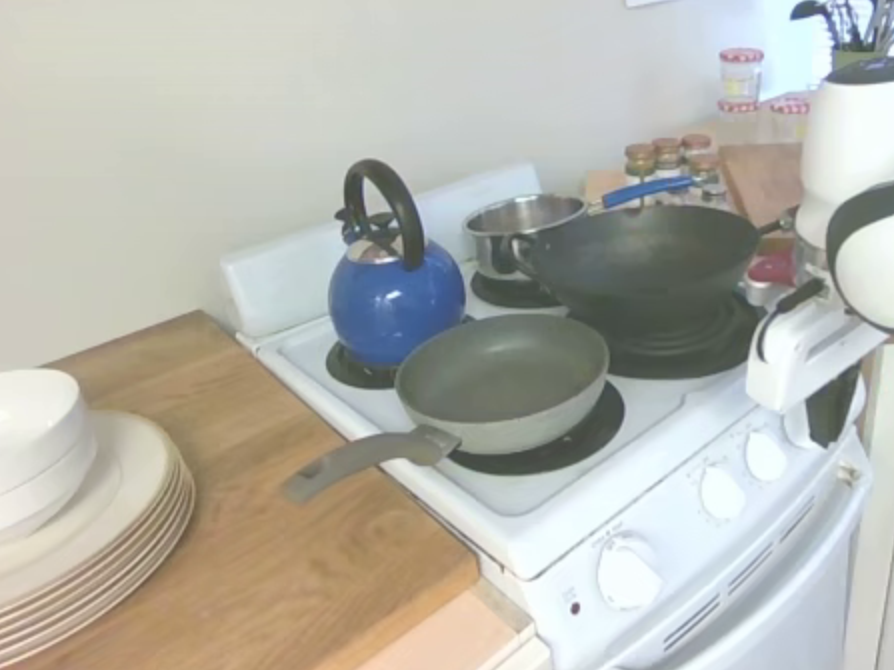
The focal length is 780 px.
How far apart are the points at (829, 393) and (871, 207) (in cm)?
26.1
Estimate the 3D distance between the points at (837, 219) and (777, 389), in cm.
16.8
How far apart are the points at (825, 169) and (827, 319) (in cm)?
11.9
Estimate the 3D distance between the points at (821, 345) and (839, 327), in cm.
2.2
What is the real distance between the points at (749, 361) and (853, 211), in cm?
18.4
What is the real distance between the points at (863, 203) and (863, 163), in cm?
8.6
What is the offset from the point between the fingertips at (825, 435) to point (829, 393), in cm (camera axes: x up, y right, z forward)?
4.9, -1.5, -5.2
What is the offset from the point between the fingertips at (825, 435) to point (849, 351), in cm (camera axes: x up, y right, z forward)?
8.8, -0.8, -7.6
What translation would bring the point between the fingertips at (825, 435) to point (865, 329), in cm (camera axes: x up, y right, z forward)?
10.5, 0.6, -7.3
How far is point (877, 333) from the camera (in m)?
0.656
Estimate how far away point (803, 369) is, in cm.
60.1
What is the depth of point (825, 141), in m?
0.549
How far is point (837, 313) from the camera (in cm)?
60.1
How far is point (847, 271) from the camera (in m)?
0.468
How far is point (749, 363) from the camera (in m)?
0.611
